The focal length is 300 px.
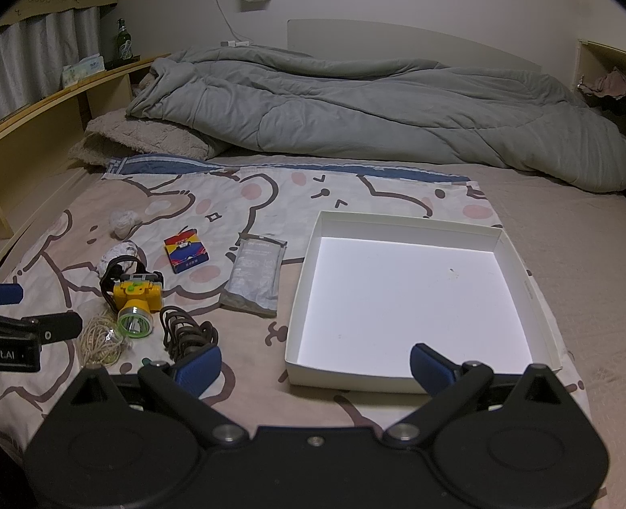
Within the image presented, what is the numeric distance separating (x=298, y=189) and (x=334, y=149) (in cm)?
24.3

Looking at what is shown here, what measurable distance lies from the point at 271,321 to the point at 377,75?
0.983 m

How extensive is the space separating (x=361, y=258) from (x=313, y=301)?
110 mm

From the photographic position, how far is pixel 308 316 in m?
0.375

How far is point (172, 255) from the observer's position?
454 mm

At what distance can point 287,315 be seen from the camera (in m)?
0.376

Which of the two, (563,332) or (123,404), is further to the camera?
(563,332)

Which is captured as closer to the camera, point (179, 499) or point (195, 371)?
point (179, 499)

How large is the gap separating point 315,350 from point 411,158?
0.620 meters

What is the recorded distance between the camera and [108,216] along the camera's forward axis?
561mm

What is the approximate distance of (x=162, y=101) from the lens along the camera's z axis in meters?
0.670

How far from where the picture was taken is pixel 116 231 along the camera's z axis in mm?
498

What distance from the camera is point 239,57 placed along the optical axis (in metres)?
0.861

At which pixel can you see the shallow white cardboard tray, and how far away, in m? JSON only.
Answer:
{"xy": [525, 286], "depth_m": 0.352}

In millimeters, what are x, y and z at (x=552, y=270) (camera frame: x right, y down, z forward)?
(462, 24, 441)

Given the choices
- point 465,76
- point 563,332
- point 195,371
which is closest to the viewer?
point 195,371

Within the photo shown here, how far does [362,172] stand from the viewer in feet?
2.110

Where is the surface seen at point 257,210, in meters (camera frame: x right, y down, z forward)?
(-0.106, -0.085, 0.564)
